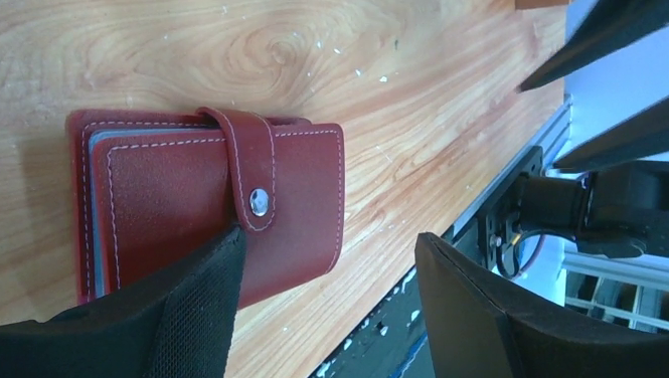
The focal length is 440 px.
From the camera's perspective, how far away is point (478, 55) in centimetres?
36.7

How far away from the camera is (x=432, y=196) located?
12.92 inches

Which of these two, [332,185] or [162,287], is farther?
[332,185]

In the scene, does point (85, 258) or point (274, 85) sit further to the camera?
point (274, 85)

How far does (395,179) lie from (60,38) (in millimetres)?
203

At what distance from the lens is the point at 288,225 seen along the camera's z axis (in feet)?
0.552

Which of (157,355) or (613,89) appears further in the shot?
(613,89)

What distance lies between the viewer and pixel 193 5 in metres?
0.154

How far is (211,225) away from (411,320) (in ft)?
0.749

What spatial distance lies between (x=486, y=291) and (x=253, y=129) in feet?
0.312

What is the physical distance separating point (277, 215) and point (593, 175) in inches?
15.34

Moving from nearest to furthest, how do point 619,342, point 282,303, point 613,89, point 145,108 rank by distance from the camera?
point 619,342 < point 145,108 < point 282,303 < point 613,89

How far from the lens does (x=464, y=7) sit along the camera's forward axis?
0.334 metres

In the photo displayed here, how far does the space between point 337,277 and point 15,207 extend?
6.37 inches

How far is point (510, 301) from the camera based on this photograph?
86 mm

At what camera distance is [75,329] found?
62 millimetres

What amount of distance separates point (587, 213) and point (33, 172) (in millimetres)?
442

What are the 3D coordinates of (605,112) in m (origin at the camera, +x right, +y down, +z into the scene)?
(0.428, -0.122, 0.684)

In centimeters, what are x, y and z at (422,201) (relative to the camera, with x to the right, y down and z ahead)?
(6.3, 0.9, 31.7)

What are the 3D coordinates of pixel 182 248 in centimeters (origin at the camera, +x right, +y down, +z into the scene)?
(-4.6, 1.8, 13.2)

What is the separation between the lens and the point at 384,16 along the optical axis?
25.0 centimetres

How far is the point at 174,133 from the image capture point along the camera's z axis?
5.07 inches

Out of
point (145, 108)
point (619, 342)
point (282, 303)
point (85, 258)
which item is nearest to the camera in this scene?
point (619, 342)
